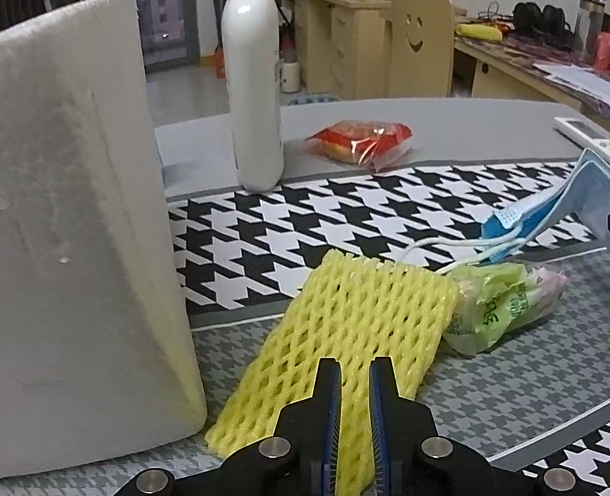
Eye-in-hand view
Q1. how far past point (37, 275) is point (252, 207), depth-wise
Roughly is fine. Write numbers in words.
A1. Eight inches.

Q2. how far past point (100, 212) is point (358, 456), depth-wise
Roughly is fine. Write numbers in words.
A2. Two inches.

Q3. How far away from the viewer does point (245, 55) sit? Roughly is fine. Write numbers in words.
A3. Nine inches.

Q4. Which lies at a shorter distance from the camera: point (87, 140) or point (555, 449)?
A4. Point (87, 140).

Q5. What's the length of the vector from point (555, 449) to point (87, 140)? Roughly is fine. Write numbers in words.
A5. Eight inches.

Q6. What's the length of the vector from point (100, 212) to point (37, 275)? Roughly is fine. Write numbers in words.
A6. One inch.

